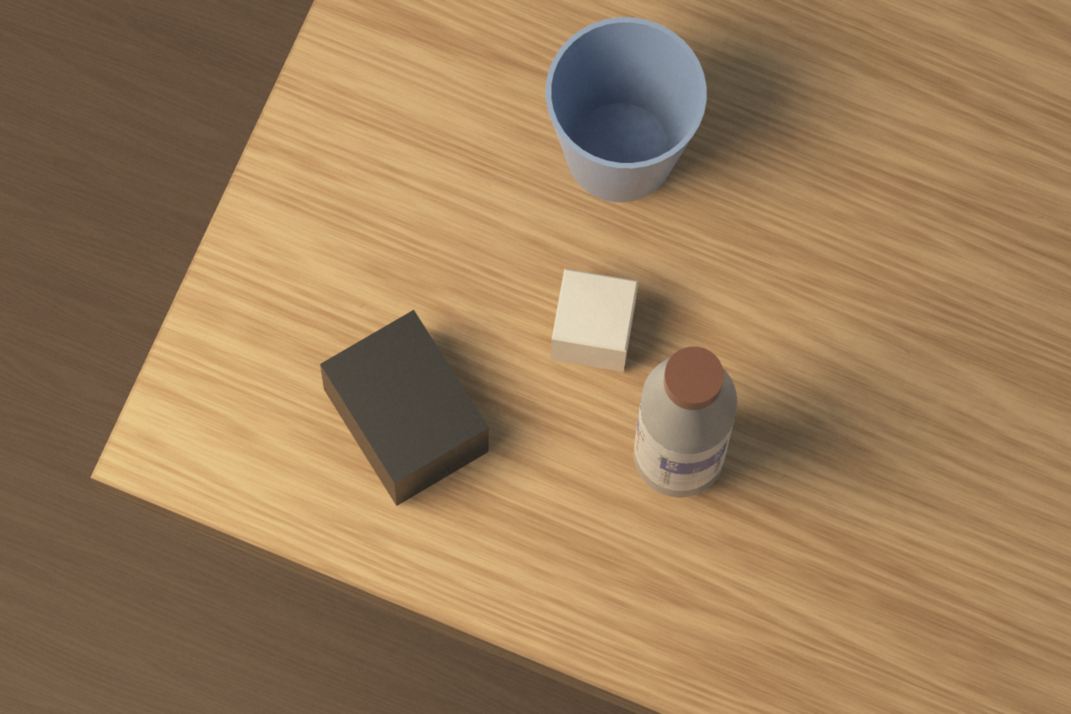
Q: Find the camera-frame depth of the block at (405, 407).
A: 6.6 feet
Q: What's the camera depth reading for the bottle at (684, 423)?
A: 6.3 feet
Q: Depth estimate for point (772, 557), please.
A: 6.7 feet
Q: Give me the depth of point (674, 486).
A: 6.6 feet
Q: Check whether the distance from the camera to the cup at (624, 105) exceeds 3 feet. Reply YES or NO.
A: YES
